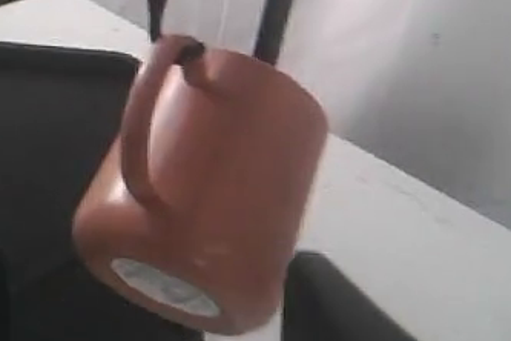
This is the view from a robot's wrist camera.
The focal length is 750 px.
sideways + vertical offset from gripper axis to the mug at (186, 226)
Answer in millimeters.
right: 17, down: 69
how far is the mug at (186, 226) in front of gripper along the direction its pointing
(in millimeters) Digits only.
146
